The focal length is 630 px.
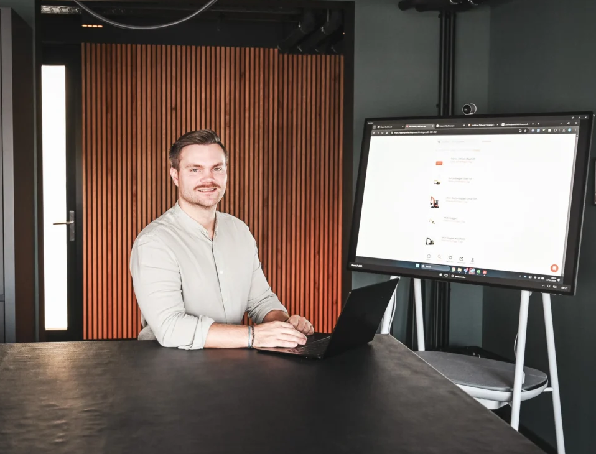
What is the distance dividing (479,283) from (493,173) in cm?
53

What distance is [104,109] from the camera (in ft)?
19.2

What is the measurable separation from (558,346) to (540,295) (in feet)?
0.94

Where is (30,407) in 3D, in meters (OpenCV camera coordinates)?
(-0.59, 0.40, 1.40)

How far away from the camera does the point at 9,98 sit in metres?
3.31

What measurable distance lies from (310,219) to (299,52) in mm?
1588

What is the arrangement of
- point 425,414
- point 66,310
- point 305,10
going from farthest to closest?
point 66,310, point 305,10, point 425,414

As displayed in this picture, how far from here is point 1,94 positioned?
3.31 metres

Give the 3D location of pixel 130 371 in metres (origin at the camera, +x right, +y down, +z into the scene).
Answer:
(-0.45, 0.39, 1.69)

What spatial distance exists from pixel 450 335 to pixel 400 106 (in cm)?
151

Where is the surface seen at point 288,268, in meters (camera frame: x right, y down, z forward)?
(-0.09, 0.41, 6.18)

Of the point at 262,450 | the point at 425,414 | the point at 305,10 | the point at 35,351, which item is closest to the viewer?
the point at 262,450

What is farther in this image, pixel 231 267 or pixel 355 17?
pixel 355 17

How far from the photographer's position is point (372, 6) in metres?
3.87

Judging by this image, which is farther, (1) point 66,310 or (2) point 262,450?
(1) point 66,310

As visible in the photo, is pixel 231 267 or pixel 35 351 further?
pixel 231 267

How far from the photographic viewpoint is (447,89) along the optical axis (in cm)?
393

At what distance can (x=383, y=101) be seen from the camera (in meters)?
3.92

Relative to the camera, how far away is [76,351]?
1914 millimetres

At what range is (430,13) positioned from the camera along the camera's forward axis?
3.92 m

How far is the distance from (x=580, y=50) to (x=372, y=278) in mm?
1734

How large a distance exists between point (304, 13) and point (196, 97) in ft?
5.91

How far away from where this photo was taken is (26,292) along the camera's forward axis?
3.56 m
